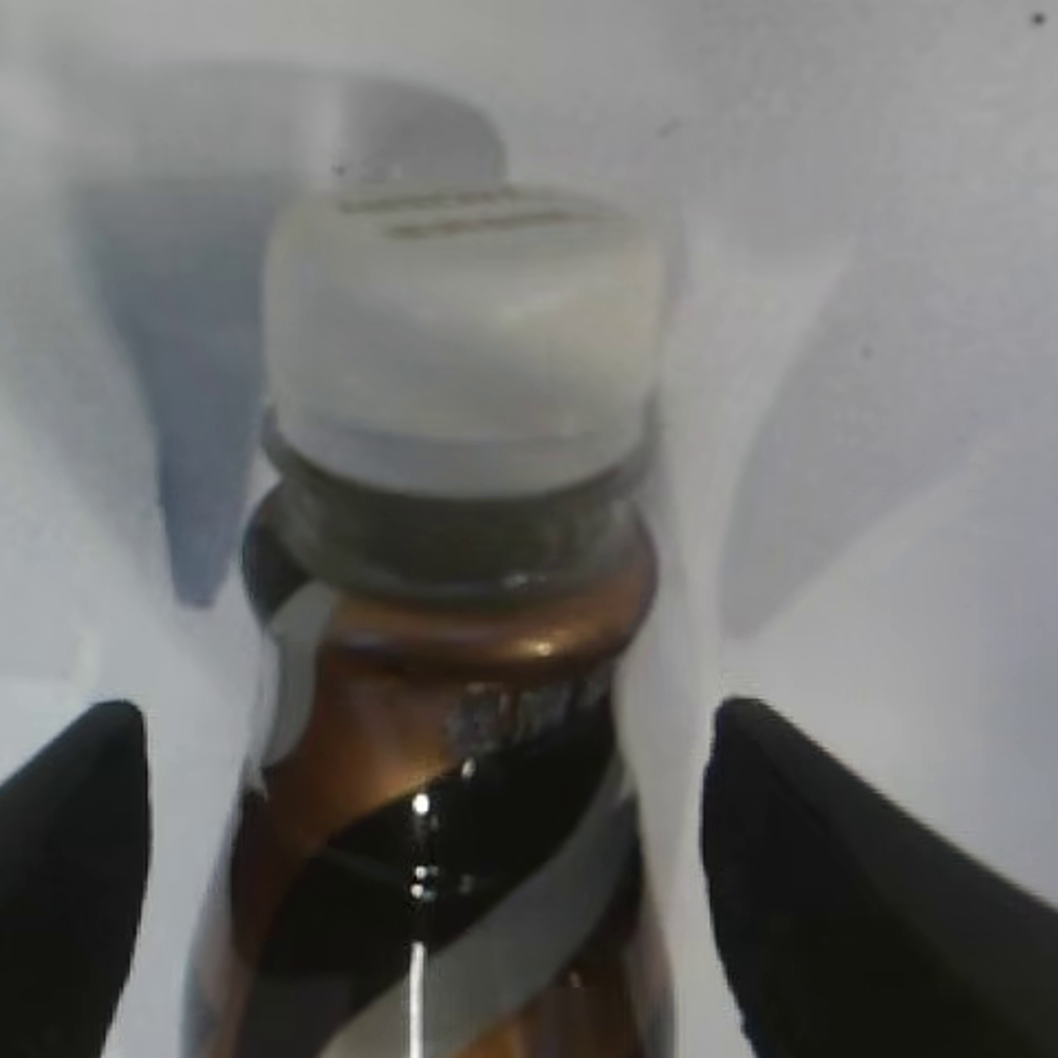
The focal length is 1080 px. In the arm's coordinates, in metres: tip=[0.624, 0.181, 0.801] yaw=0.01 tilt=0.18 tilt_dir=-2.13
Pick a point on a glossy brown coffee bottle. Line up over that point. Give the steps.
Glossy brown coffee bottle: pixel (428, 893)
Where the gripper would land: (427, 779)
Offset right in the image: about 0.002 m
Offset up in the image: about 0.010 m, ignoring height (the point only appears below the landing spot because of the viewpoint)
Image right, in the arm's axes = (cos(yaw), sin(yaw)) = (cos(0.01), sin(0.01)) = (1.000, 0.010)
Image up, in the arm's axes = (-sin(yaw), cos(yaw)) = (-0.010, 1.000)
Move = offset right * image right + offset up * image up = 0.002 * (1.000, 0.010) + 0.010 * (-0.010, 1.000) = (0.002, 0.010) m
New position = tip + move = (0.624, 0.181) + (0.002, 0.010) = (0.626, 0.191) m
Length of the move = sqrt(0.002^2 + 0.010^2) = 0.010 m
Lined up before moving (within 0.02 m)? 0.010 < 0.02, so yes
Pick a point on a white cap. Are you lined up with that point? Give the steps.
White cap: pixel (461, 340)
Where the gripper would land: (427, 779)
Offset right in the image: about 0.003 m
Offset up in the image: about 0.059 m
Image right, in the arm's axes = (cos(yaw), sin(yaw)) = (cos(0.01), sin(0.01)) = (1.000, 0.010)
Image up, in the arm's axes = (-sin(yaw), cos(yaw)) = (-0.010, 1.000)
Move = offset right * image right + offset up * image up = 0.003 * (1.000, 0.010) + 0.059 * (-0.010, 1.000) = (0.002, 0.059) m
New position = tip + move = (0.624, 0.181) + (0.002, 0.059) = (0.626, 0.240) m
Length of the move = sqrt(0.002^2 + 0.059^2) = 0.059 m
Lined up (within 0.02 m)? 0.059 >= 0.02, so no
